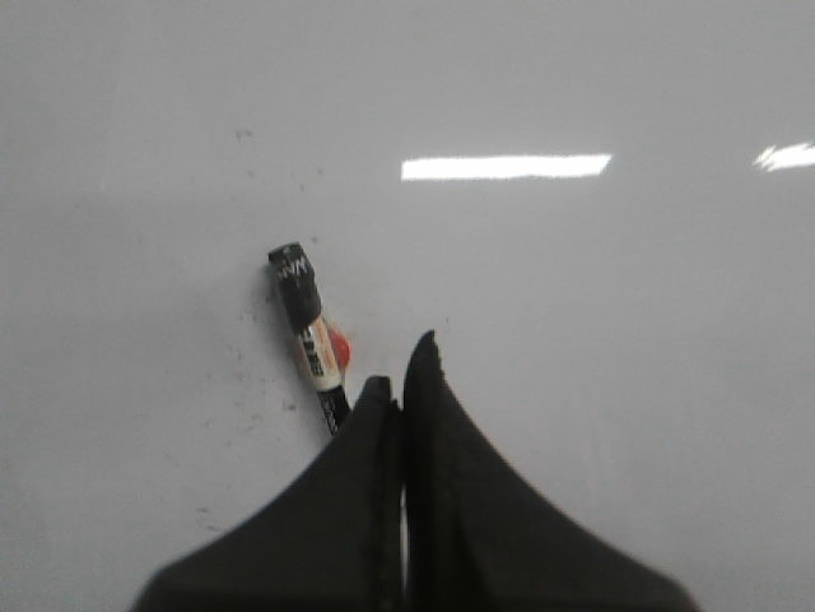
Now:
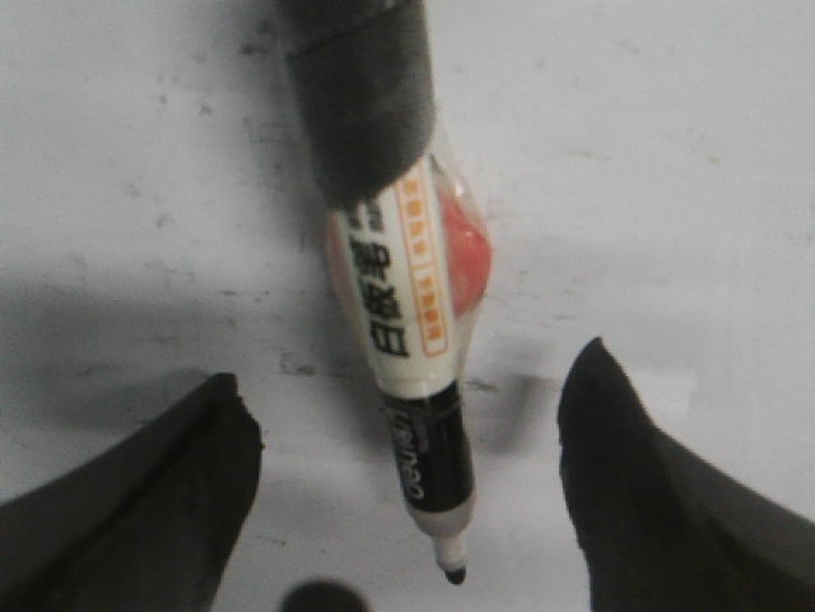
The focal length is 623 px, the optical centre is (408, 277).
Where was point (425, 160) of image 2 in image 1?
[320, 317]
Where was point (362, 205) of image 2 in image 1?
[305, 331]
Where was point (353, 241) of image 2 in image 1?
[303, 342]
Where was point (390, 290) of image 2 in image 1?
[315, 354]
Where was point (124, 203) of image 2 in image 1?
[227, 353]
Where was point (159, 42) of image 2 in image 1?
[241, 300]
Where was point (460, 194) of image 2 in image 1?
[336, 330]
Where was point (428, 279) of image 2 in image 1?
[326, 350]
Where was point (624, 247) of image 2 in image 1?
[394, 341]
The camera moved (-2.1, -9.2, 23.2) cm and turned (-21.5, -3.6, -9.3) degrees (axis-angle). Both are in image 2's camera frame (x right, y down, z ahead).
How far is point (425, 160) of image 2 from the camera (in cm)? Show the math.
Same point in image 1: (320, 317)
Lens distortion: small
Corrected for the turn = (320, 317) rotated by (21.5, 3.6, 9.3) degrees = (371, 66)
Shift in y = 66 - 160 = -94 px
Pixels from centre = 66 - 277 = -211 px
Depth = (focal length * move down - pixels from centre * move ahead) / shift = (623 * (-9.2) - (-211) * 23.2) / (-94) = (-5731.6 - (-4895.2)) / (-94) = -836.4 / (-94) = 8.9 cm
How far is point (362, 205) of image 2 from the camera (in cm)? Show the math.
Same point in image 1: (305, 331)
Lens distortion: small
Corrected for the turn = (305, 331) rotated by (21.5, 3.6, 9.3) degrees = (354, 78)
Shift in y = 78 - 205 = -127 px
Pixels from centre = 78 - 277 = -199 px
Depth = (focal length * move down - pixels from centre * move ahead) / shift = (623 * (-9.2) - (-199) * 23.2) / (-127) = (-5731.6 - (-4616.8)) / (-127) = -1114.8 / (-127) = 8.8 cm
